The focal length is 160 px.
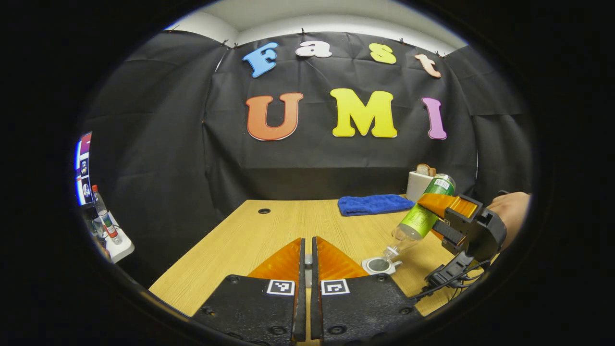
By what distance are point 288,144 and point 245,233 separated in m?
0.480

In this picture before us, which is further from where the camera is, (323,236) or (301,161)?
(301,161)

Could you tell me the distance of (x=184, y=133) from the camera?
563 mm

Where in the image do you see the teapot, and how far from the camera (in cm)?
(381, 265), 20.6 cm

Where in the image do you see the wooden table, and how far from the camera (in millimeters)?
(250,240), 384 millimeters

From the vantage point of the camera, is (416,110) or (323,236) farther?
(416,110)

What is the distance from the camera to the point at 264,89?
71.1 centimetres

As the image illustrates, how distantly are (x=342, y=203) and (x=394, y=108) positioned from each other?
61.8 centimetres

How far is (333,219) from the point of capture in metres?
0.529

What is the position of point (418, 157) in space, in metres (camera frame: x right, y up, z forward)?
(0.595, 0.104, 0.657)

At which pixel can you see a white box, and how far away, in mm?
(419,185), 553 mm

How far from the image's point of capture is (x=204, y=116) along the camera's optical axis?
666 mm

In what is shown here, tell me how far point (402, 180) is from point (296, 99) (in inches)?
28.60

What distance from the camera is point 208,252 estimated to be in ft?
0.966

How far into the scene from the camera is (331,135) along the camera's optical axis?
0.697m

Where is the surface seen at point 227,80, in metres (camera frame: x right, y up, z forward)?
(-0.488, 0.665, 0.681)

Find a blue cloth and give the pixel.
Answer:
(375, 204)

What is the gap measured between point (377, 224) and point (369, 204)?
125mm

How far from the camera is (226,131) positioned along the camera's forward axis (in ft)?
2.312

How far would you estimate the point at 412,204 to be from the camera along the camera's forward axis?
1.713ft

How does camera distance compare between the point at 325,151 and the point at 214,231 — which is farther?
the point at 325,151
